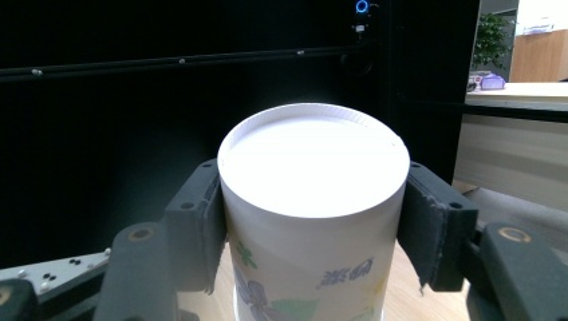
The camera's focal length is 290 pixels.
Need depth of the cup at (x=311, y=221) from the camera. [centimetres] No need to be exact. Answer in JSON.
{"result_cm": 7}

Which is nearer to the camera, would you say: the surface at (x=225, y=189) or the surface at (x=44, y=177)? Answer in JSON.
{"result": "surface at (x=225, y=189)"}

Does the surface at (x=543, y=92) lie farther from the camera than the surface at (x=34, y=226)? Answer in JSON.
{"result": true}

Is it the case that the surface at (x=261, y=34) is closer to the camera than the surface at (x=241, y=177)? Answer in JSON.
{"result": false}

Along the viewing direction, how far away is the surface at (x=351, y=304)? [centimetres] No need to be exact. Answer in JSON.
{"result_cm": 8}

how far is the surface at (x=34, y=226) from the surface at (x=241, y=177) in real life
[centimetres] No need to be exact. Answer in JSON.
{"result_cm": 130}

